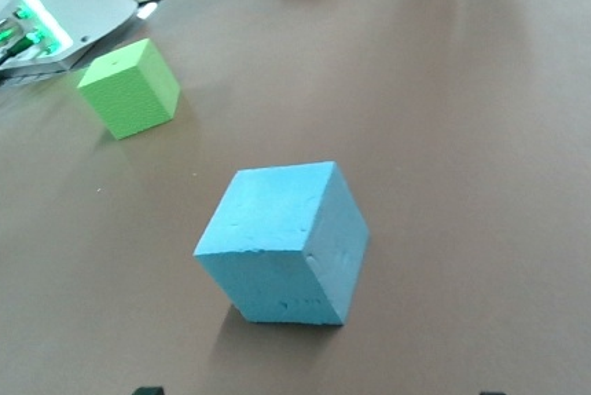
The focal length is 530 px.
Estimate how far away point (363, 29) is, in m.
0.514
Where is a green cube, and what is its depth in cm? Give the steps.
Pixel: (131, 88)
Opposite edges: (96, 112), (169, 67)
Size in the image = sqrt((169 - 96)^2 + (112 - 67)^2) = 86 px
True size ≈ 8.1 cm
Distance from the camera = focal length * true size / size in the image = 530 * 8.1 / 86 = 49.9 cm
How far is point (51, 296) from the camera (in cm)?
37.0
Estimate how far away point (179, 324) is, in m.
0.311
